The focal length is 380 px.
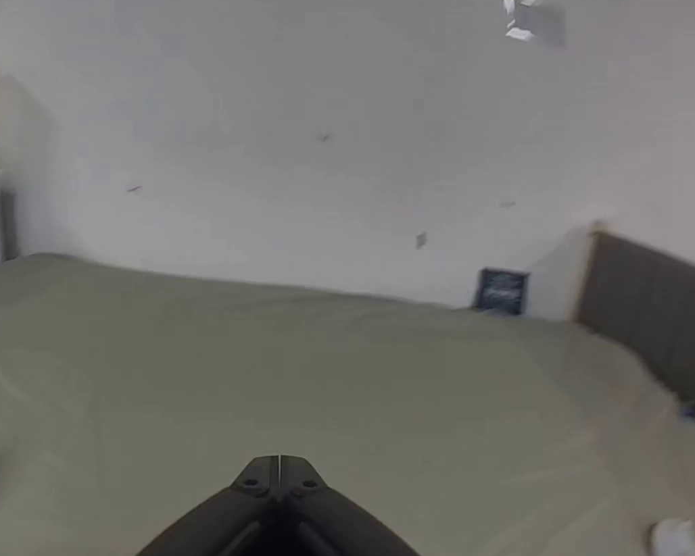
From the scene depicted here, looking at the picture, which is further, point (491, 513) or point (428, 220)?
point (428, 220)

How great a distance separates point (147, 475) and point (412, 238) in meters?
1.012

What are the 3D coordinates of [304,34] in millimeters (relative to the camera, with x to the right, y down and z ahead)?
(-107, -765, 1047)

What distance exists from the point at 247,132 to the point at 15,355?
2.984 feet

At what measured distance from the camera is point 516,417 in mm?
602

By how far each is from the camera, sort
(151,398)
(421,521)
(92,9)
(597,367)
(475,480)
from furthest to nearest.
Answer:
(92,9) → (597,367) → (151,398) → (475,480) → (421,521)

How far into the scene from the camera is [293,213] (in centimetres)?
118.8

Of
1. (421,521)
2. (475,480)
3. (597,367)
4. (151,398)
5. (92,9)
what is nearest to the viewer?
(421,521)

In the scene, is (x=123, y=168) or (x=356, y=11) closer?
(x=356, y=11)

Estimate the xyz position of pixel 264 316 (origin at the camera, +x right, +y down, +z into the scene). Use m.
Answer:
(-0.199, 0.093, 0.903)

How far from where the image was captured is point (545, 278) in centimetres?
123.9

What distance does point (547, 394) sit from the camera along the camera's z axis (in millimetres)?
682

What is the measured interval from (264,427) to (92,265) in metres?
0.982

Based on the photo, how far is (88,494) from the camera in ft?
1.034

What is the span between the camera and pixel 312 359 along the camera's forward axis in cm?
72.6

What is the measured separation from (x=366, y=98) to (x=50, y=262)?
3.933ft

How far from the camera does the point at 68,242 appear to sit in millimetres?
1209

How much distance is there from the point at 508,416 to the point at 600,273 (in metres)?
0.734

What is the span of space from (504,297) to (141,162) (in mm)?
1315

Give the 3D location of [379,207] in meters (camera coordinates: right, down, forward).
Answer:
(0.103, -0.220, 1.185)

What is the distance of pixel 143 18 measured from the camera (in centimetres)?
100.9

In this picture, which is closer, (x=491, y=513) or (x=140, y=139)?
(x=491, y=513)

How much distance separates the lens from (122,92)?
1077mm
